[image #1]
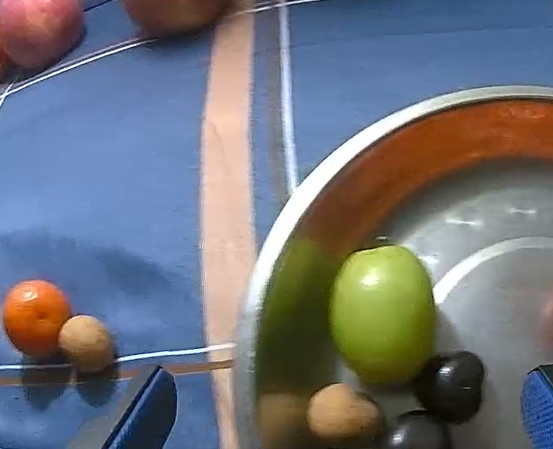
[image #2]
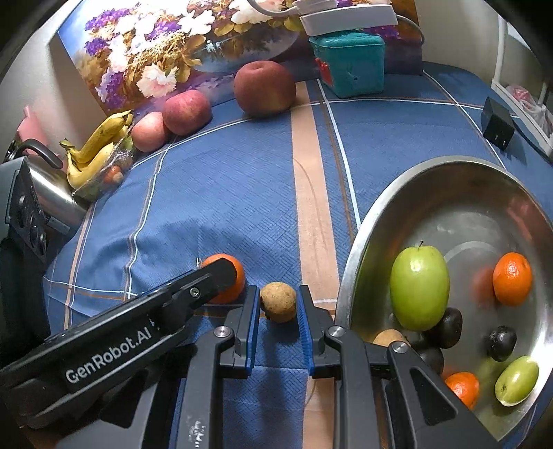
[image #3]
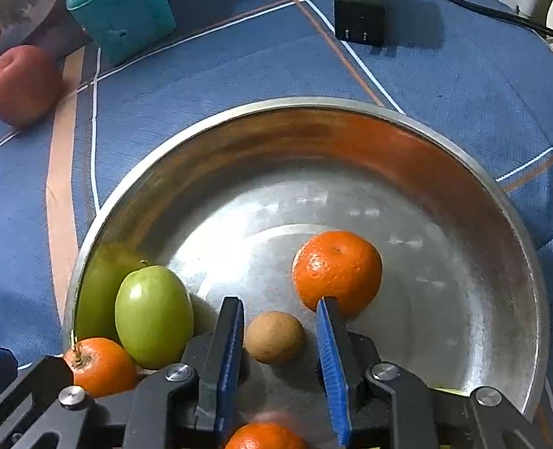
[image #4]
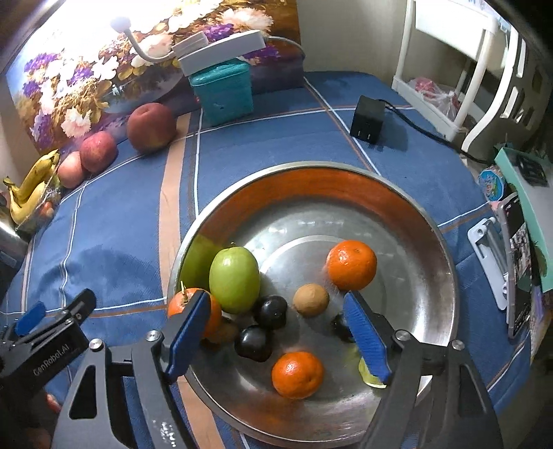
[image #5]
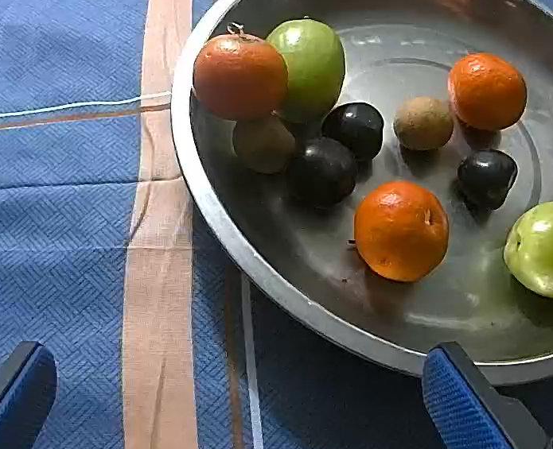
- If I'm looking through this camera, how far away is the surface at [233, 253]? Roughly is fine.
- 15 cm
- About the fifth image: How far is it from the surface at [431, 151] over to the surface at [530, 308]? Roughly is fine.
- 9 cm
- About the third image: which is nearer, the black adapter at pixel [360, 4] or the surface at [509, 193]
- the surface at [509, 193]
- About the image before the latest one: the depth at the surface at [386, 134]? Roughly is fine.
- 25 cm
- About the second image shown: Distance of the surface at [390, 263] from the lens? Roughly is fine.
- 12 cm
